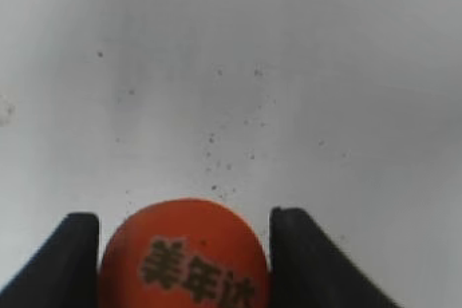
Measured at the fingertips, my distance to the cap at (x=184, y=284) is 1.8 cm.
